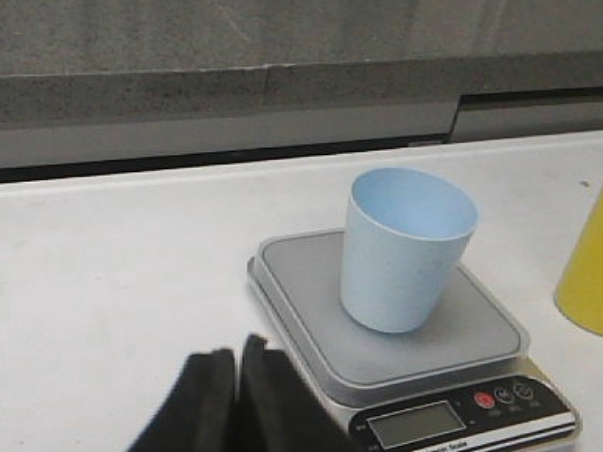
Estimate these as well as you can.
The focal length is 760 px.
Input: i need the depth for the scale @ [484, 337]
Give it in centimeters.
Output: 49.0 cm
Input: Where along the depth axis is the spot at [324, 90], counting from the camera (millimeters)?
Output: 674 mm
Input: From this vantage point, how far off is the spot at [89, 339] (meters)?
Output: 0.483 m
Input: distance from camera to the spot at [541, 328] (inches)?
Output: 22.2 in
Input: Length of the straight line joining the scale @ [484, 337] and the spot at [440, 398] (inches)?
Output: 2.1 in
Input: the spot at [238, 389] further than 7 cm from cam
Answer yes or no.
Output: yes
